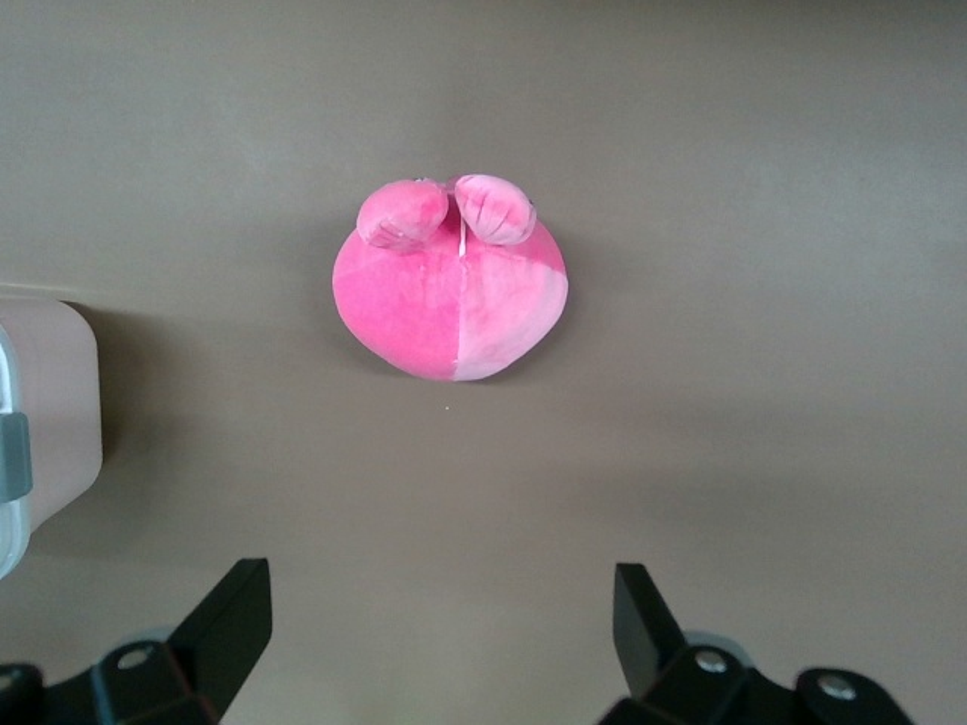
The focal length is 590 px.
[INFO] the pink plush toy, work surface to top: 18.6 cm.
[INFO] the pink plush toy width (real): 18.4 cm.
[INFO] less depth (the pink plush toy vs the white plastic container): The pink plush toy.
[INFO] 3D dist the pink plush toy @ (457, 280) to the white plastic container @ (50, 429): 35.7 cm.
